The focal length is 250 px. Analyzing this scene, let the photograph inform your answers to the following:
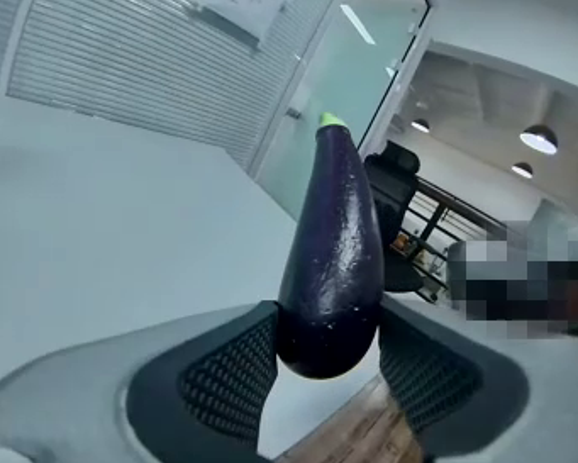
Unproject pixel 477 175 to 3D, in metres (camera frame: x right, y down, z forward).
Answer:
(4.398, -1.172, 4.900)

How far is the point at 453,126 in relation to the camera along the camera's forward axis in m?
4.795

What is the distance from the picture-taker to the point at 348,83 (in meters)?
1.925

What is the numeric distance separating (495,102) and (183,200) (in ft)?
21.420

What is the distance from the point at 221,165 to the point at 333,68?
1.657 meters

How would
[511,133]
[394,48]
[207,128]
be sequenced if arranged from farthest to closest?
[511,133] > [394,48] > [207,128]

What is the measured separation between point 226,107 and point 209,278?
913 mm

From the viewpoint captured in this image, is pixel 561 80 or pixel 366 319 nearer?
pixel 366 319

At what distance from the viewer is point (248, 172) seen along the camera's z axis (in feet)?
4.534

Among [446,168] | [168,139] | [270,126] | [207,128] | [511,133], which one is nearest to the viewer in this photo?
[168,139]

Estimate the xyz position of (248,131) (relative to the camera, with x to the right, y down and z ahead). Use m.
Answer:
(-0.216, -0.493, 1.225)

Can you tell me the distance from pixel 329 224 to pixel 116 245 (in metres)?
0.418

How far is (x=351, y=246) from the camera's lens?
111 millimetres

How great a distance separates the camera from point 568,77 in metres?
0.925

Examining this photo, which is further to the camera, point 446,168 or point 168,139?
point 446,168

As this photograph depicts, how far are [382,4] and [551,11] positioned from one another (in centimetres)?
146.1

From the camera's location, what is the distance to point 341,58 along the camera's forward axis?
72.36 inches

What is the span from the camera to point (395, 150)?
64.74 inches

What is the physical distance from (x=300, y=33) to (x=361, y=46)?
1062 millimetres

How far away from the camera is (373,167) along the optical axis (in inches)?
65.69

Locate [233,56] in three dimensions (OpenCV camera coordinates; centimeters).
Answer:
(-26.8, -72.8, 93.8)

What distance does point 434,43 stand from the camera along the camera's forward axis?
1.618 m

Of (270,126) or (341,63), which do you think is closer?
(270,126)
